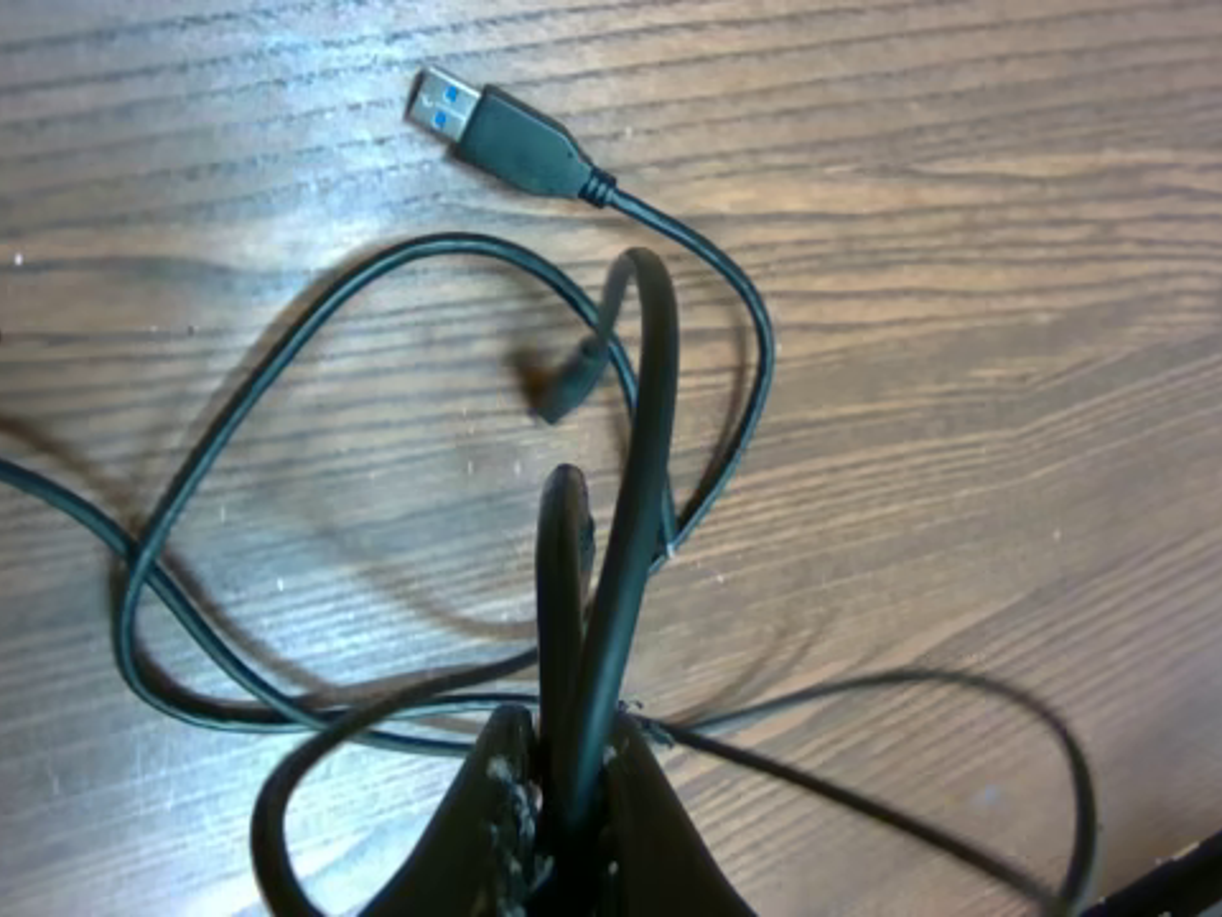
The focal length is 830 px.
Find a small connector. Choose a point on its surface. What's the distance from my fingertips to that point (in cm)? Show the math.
Where the fingertips would meet: at (571, 753), depth: about 9.5 cm
Small connector: at (512, 141), depth: about 18.4 cm
Ahead = object depth - fingertip depth = 18.4 - 9.5 = 8.9 cm
Right of the fingertips: about -1.4 cm
Down from the fingertips: about -10.4 cm
Distance = sqrt(ahead^2 + right^2 + down^2) = sqrt(8.9^2 + (-1.4)^2 + (-10.4)^2) = 13.8 cm
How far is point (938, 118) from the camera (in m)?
0.241
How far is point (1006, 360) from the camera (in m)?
0.283
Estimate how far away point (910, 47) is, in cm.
23.1
